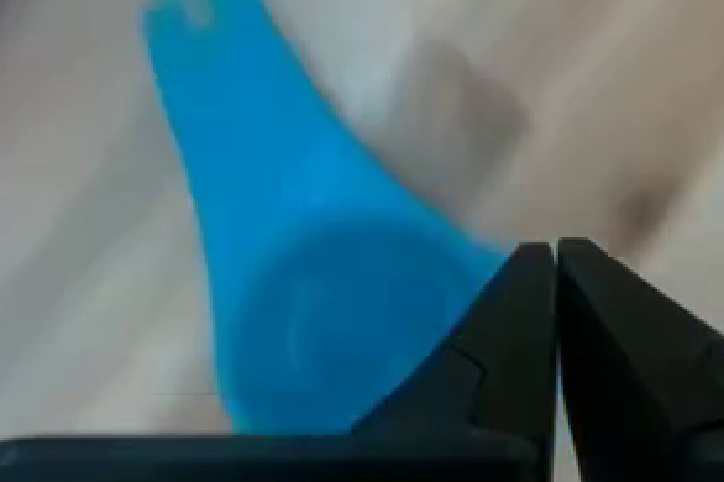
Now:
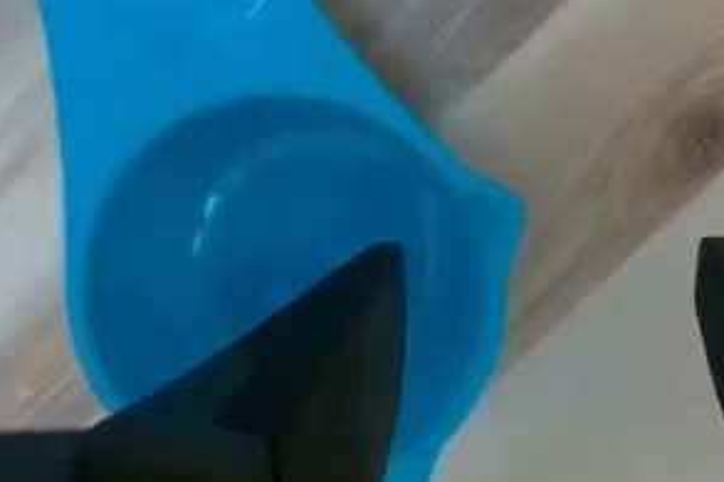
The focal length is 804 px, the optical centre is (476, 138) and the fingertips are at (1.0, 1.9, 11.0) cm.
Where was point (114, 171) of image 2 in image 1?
[246, 276]
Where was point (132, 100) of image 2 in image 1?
[252, 235]
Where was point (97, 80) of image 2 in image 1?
[229, 225]
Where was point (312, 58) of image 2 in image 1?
[367, 192]
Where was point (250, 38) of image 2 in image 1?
[326, 184]
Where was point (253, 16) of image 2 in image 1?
[327, 170]
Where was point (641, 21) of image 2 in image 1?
[578, 144]
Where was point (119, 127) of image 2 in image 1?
[247, 248]
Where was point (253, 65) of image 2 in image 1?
[329, 201]
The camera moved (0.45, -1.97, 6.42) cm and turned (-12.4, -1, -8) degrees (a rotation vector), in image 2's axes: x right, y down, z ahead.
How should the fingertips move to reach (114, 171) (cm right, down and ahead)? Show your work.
Same point in image 1: (246, 276)
Lens distortion: small
Corrected for the turn = (246, 276) rotated by (12.4, 1, 8) degrees = (259, 69)
Shift in x = 259 − 114 = 145 px
Pixels from centre = 259 − 476 = -217 px
Depth = (focal length × move right − pixels from centre × move ahead) / shift = (804 × 0.45 − (-217) × 6.42) / 145 = (361.8 − (-1393.14)) / 145 = 1754.94 / 145 = 12.1 cm
Right of the camera = (x − centre x) × depth / focal length = (114 − 476) × 12.1 / 804 = -5.4 cm
Down from the camera = (y − centre y) × depth / focal length = (171 − 138) × 12.1 / 804 = 0.5 cm
Offset = (right, down, depth) − fingertips = (-5.4, 0.5, 12.1) − (1.0, 1.9, 11.0) = (-6.4, -1.4, 1.1) cm
Is that point where the fingertips would close? no
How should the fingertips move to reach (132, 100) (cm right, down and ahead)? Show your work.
Same point in image 1: (252, 235)
Lens distortion: small
Corrected for the turn = (252, 235) rotated by (12.4, 1, 8) degrees = (268, 30)
Shift in x = 268 − 132 = 136 px
Pixels from centre = 268 − 476 = -208 px
Depth = (focal length × move right − pixels from centre × move ahead) / shift = (804 × 0.45 − (-208) × 6.42) / 136 = (361.8 − (-1335.36)) / 136 = 1697.16 / 136 = 12.5 cm
Right of the camera = (x − centre x) × depth / focal length = (132 − 476) × 12.5 / 804 = -5.3 cm
Down from the camera = (y − centre y) × depth / focal length = (100 − 138) × 12.5 / 804 = -0.6 cm
Offset = (right, down, depth) − fingertips = (-5.3, -0.6, 12.5) − (1.0, 1.9, 11.0) = (-6.3, -2.5, 1.5) cm
Is that point where the fingertips would close? no
